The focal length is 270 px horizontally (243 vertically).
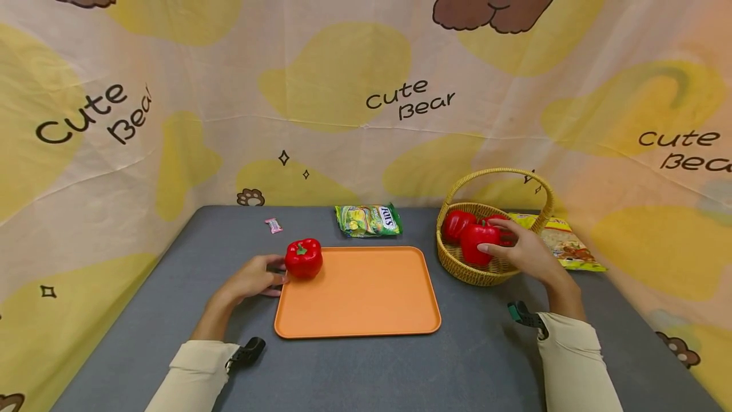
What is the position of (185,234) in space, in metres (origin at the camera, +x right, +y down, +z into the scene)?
(-0.459, 0.079, 0.672)

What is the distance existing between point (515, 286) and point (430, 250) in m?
0.200

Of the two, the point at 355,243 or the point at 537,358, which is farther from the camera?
the point at 355,243

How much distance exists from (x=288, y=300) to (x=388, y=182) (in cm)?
39.3

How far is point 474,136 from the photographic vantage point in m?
0.626

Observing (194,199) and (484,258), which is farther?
(194,199)

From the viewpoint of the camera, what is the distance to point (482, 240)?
20.39 inches

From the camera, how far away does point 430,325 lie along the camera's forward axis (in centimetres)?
49.8

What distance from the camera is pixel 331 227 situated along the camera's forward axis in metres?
0.711

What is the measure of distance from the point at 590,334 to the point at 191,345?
22.03 inches

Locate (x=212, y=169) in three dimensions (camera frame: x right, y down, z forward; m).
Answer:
(-0.386, -0.098, 0.662)

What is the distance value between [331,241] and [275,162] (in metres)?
0.259

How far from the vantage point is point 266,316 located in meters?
0.505

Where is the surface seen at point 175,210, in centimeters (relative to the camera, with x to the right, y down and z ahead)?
(-44.7, 1.3, 61.9)

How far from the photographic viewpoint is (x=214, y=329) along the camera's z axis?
0.400 m

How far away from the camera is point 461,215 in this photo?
2.145 ft

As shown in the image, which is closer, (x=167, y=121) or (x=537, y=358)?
(x=537, y=358)

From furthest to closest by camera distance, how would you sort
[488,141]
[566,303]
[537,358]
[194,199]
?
[194,199], [488,141], [537,358], [566,303]

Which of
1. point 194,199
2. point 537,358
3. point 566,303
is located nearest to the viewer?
point 566,303

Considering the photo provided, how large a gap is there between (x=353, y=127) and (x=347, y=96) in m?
0.077

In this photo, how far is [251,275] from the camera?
18.45 inches

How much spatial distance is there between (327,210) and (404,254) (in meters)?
0.265

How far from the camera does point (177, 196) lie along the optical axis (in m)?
0.619
